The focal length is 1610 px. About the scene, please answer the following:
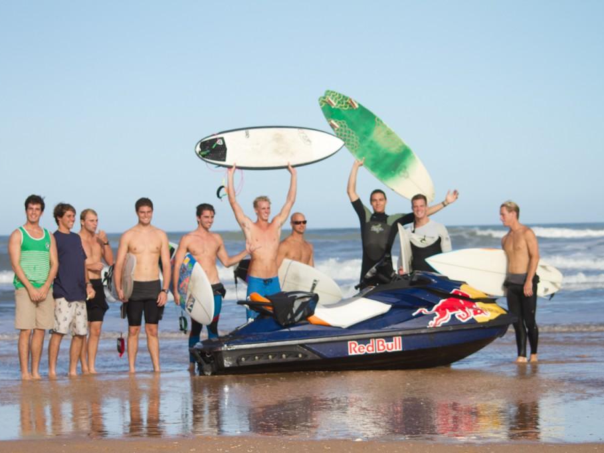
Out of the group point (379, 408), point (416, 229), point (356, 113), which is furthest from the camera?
point (356, 113)

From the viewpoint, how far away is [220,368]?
14975mm

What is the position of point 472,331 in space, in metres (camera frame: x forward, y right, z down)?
(15.38, 1.63, 1.00)

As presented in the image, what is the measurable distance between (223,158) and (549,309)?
1214 cm

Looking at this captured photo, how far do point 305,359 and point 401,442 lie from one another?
17.2ft

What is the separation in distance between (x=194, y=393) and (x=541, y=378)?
127 inches

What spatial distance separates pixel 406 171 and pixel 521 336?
3.96 meters

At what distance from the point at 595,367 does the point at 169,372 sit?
437cm

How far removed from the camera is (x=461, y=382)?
14.4 m

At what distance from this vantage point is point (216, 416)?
11.7 metres

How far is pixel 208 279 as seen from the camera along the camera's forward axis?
16.7 meters

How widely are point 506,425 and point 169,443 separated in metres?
2.35

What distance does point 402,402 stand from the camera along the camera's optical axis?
40.9ft

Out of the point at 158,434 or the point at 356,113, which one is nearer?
the point at 158,434

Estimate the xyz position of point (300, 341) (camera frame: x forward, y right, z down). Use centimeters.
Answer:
(1486, -2, 106)

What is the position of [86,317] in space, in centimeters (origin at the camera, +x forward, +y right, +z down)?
(1597, -214, 90)

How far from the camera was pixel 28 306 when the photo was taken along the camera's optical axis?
50.0 ft

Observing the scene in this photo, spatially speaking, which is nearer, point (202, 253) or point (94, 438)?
point (94, 438)

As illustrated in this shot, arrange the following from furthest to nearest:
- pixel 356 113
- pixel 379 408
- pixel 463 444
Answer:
pixel 356 113 → pixel 379 408 → pixel 463 444

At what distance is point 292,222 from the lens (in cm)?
1773

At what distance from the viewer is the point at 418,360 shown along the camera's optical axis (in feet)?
50.9

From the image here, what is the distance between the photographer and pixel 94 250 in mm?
16762
